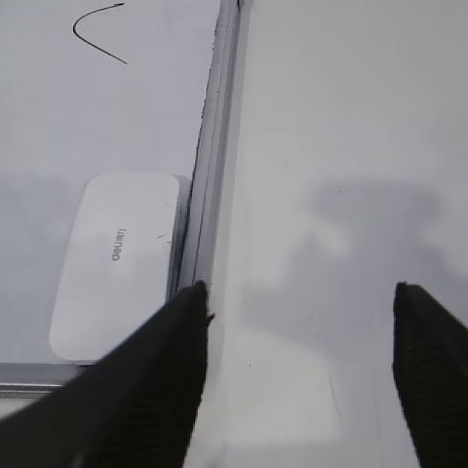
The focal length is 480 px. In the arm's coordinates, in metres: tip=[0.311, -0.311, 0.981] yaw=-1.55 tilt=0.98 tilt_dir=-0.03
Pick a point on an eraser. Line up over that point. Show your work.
Eraser: pixel (114, 261)
Spot straight below the gripper: (268, 430)
Gap right in the image ≈ -0.094 m
Gap up in the image ≈ 0.089 m
Image right, in the arm's axes = (cos(yaw), sin(yaw)) = (cos(-1.55), sin(-1.55)) = (0.021, -1.000)
Image up, in the arm's axes = (-sin(yaw), cos(yaw)) = (1.000, 0.021)
Move = gap right * image right + gap up * image up = -0.094 * (0.021, -1.000) + 0.089 * (1.000, 0.021) = (0.087, 0.096) m
Goal = tip + move = (0.311, -0.311) + (0.087, 0.096) = (0.398, -0.215) m
Length of the move = sqrt(0.087^2 + 0.096^2) = 0.130 m
Lined up already (within 0.02 m)? 0.130 >= 0.02, so no
